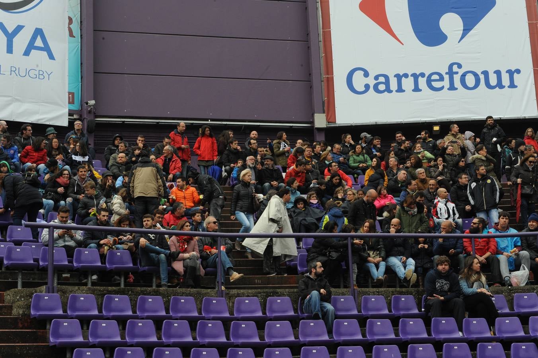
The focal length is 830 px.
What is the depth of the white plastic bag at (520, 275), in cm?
1257.0
